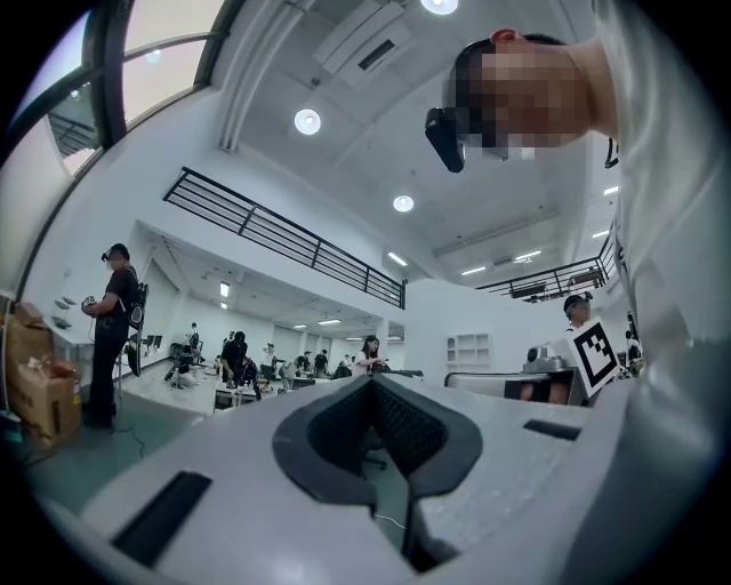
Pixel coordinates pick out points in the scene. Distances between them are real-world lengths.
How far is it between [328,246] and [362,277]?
1227mm

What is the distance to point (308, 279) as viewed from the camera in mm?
3337

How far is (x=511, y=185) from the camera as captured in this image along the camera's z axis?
4.074m

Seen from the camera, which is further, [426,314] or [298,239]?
[426,314]

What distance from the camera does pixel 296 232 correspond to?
3531 mm

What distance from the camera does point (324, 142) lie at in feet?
12.045

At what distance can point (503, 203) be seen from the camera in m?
4.725

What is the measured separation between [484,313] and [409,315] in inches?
83.87

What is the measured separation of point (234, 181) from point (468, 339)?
619.9 cm

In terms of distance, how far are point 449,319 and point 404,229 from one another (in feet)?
13.123

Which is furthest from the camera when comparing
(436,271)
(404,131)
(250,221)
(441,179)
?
(436,271)

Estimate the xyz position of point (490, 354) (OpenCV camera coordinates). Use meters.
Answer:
(2.673, 1.385, 3.174)

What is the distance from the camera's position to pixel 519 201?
449.8 centimetres

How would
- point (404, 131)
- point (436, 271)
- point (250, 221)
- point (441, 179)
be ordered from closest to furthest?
point (250, 221), point (404, 131), point (441, 179), point (436, 271)

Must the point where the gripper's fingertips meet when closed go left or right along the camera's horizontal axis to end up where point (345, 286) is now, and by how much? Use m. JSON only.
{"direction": "left", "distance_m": 0.522}

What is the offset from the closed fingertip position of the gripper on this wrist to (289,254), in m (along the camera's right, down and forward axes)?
(-1.637, -0.828, 3.271)

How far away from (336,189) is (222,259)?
3.502m

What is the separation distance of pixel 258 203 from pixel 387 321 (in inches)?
163.48

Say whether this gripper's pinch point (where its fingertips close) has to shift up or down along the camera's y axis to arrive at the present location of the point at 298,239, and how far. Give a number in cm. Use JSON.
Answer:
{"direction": "up", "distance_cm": 119.9}

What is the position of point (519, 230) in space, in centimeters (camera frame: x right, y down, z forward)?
(612.3, -247.6, 544.8)

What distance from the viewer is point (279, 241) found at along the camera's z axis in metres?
3.219

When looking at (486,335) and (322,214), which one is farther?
(322,214)

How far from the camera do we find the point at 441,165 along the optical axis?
4.024 m

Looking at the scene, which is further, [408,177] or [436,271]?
[436,271]

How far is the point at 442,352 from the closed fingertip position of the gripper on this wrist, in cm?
449.7

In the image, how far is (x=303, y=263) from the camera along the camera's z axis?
11.251 ft

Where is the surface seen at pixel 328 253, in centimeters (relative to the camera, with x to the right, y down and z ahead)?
(-90.7, -88.4, 387.9)
